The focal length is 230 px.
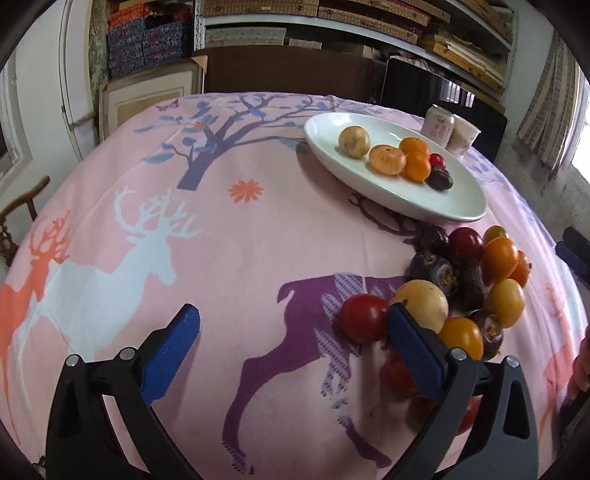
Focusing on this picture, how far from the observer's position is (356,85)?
0.894 meters

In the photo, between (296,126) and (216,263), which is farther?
(296,126)

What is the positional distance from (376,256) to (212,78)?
3.689ft

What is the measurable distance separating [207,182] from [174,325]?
160 mm

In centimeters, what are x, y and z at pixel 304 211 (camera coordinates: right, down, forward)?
(1.1, -2.8, 19.4)

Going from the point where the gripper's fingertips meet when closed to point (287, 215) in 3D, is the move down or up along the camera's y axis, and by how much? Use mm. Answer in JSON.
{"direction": "up", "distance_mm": 58}

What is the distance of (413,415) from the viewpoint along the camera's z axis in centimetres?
9.2

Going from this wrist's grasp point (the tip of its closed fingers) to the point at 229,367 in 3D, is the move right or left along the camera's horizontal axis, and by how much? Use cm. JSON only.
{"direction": "left", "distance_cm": 3.4}

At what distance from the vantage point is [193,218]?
6.97 inches

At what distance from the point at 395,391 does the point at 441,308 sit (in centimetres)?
5.6

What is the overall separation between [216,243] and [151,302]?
0.066 metres

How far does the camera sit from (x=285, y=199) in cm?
20.1

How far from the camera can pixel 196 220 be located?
6.93 inches

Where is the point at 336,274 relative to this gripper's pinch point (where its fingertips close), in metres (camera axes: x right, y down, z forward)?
(0.031, -0.013, 0.025)

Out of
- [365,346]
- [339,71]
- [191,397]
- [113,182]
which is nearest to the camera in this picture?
[191,397]

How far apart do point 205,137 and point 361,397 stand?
0.335m

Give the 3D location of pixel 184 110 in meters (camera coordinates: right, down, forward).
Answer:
(-0.218, -0.271, 0.369)

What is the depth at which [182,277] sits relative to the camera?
0.140 m

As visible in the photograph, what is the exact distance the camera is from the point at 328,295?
14.4 cm

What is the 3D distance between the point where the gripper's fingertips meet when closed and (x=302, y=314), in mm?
12

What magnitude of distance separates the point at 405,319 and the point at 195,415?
0.118 metres

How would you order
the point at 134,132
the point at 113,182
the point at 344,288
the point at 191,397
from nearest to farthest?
the point at 191,397 < the point at 344,288 < the point at 113,182 < the point at 134,132

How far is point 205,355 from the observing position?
0.110 m

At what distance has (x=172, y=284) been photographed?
0.135 m

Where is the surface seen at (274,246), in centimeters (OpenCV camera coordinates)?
(-1.2, 0.2, 16.7)

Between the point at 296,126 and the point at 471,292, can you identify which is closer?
the point at 471,292

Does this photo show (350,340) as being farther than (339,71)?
No
